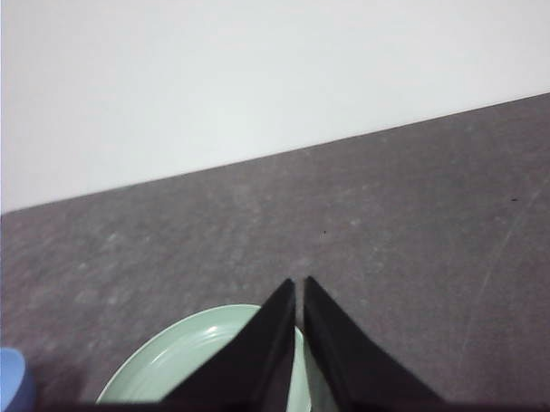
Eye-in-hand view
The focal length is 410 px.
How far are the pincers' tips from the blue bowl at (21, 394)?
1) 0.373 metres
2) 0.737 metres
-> 1
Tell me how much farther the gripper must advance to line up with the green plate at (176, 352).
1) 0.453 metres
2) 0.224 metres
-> 2
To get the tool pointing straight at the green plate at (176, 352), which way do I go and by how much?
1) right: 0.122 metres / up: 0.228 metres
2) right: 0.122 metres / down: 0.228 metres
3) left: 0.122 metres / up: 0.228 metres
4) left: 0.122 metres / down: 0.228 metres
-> 4
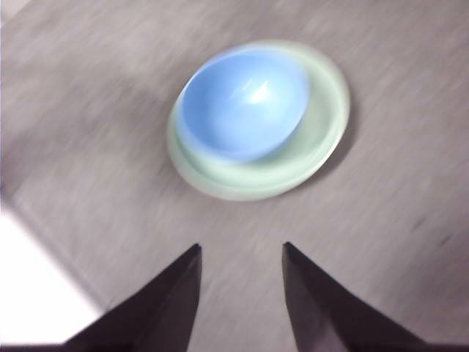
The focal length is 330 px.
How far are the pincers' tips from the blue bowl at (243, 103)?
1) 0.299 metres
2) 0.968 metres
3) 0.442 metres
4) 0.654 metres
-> 1
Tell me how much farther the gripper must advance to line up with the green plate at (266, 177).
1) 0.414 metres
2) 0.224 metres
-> 2
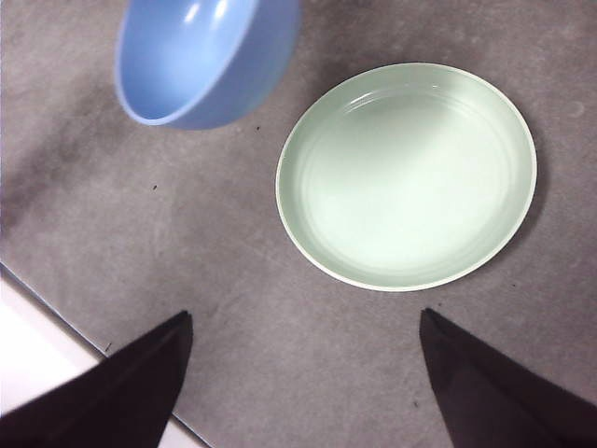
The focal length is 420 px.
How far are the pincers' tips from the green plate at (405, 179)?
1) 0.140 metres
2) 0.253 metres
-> 2
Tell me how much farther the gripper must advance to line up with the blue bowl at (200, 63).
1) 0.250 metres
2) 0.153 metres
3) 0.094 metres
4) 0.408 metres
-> 1
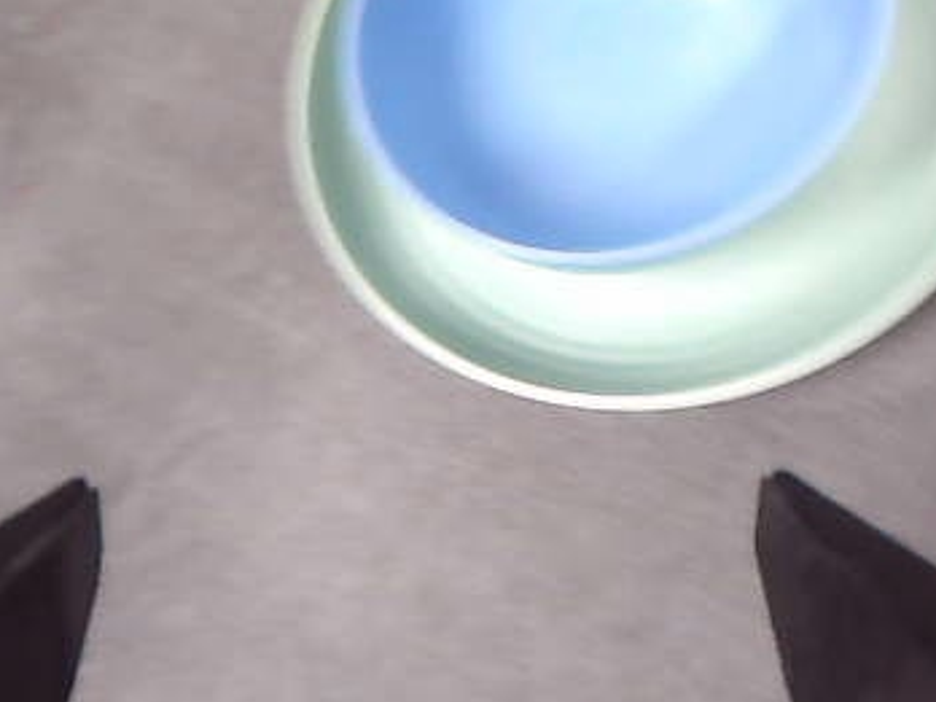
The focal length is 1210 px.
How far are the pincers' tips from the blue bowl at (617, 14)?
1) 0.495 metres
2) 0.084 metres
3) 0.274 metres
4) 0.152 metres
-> 3
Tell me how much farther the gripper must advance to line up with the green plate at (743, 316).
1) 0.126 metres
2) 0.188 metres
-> 2
